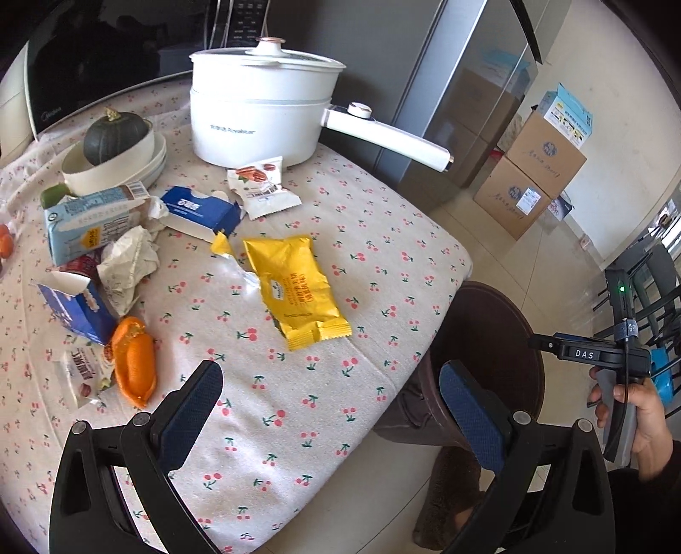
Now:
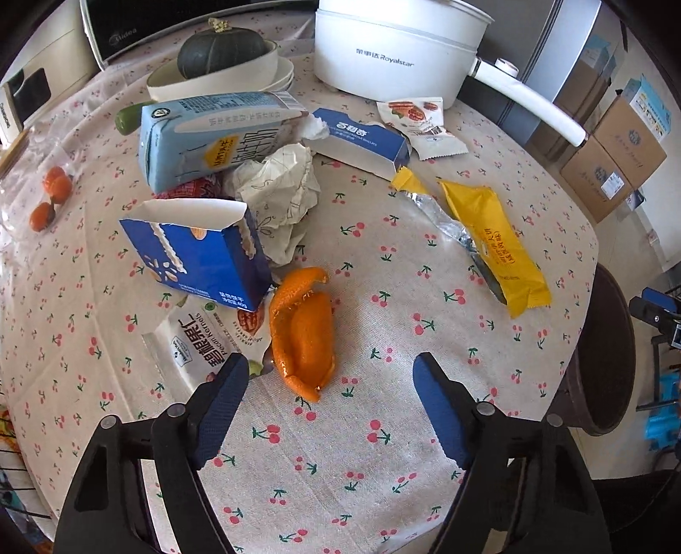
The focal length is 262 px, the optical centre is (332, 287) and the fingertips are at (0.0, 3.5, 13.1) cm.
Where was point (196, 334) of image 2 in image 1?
[79, 360]
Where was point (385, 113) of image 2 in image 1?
[232, 179]
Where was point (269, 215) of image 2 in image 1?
[117, 282]
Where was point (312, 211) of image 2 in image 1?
[152, 275]
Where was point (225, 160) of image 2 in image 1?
[96, 242]
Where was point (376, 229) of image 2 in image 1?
[193, 286]
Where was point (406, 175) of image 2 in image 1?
[220, 239]
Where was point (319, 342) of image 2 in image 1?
[140, 368]
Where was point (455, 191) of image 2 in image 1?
[258, 246]
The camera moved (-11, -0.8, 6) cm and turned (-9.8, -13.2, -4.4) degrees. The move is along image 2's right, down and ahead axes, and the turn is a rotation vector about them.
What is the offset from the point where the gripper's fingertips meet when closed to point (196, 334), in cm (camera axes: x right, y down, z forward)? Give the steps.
Same point in image 1: (79, 360)
Lens distortion: too large to triangulate
Estimated depth: about 13.9 cm
Right of the camera: about -8.1 cm
Down from the camera: about 2.8 cm
From the fingertips = (right, down, depth) - fingertips = (-8.1, 2.8, 13.9) - (0.0, 3.5, 13.1) = (-8.1, -0.7, 0.8) cm
Would closing now pinch that exact spot? no
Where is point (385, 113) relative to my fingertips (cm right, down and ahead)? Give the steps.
Same point in image 1: (232, 179)
Lens distortion: too large to triangulate
Estimated depth: about 24.4 cm
Right of the camera: about 6.0 cm
Down from the camera: about -19.7 cm
From the fingertips = (right, down, depth) - fingertips = (6.0, -19.7, 24.4) - (0.0, 3.5, 13.1) = (6.0, -23.2, 11.3) cm
Would closing now pinch that exact spot? no
